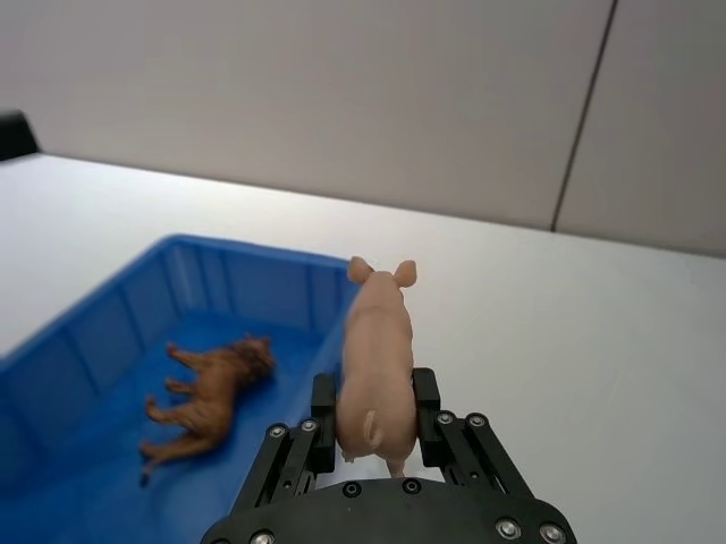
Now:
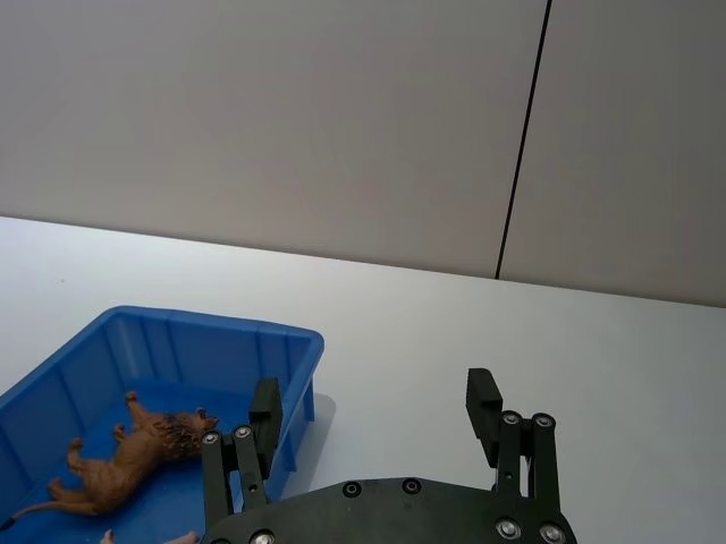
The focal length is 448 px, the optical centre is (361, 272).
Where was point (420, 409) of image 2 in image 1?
[467, 351]
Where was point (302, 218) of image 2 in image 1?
[351, 163]
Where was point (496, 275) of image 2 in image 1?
[552, 227]
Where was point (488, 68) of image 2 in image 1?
out of view
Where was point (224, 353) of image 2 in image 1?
[275, 284]
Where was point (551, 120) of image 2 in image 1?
[626, 58]
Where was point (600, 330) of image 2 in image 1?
[661, 286]
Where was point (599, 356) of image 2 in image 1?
[658, 312]
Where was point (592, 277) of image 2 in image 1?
[655, 233]
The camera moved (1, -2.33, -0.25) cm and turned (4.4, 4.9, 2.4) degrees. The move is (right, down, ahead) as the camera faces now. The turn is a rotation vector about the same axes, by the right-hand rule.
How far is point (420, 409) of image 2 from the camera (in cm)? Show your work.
In image 1: (467, 351)
Lens distortion: small
Corrected for the turn = (467, 351) rotated by (-4.4, -4.9, -2.4) degrees = (433, 382)
Shift in y = 382 - 409 = -27 px
Pixels from centre = 382 - 272 = 110 px
Depth = (focal length * move down - pixels from centre * move ahead) / shift = (448 * (-2.33) - 110 * (-0.25)) / (-27) = (-1043.84 - (-27.5)) / (-27) = -1016.34 / (-27) = 37.6 cm
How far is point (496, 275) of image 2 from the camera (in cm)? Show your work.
In image 1: (552, 227)
Lens distortion: small
Corrected for the turn = (552, 227) rotated by (-4.4, -4.9, -2.4) degrees = (506, 256)
Shift in y = 256 - 275 = -19 px
Pixels from centre = 256 - 272 = -16 px
Depth = (focal length * move down - pixels from centre * move ahead) / shift = (448 * (-2.33) - (-16) * (-0.25)) / (-19) = (-1043.84 - 4) / (-19) = -1047.84 / (-19) = 55.1 cm
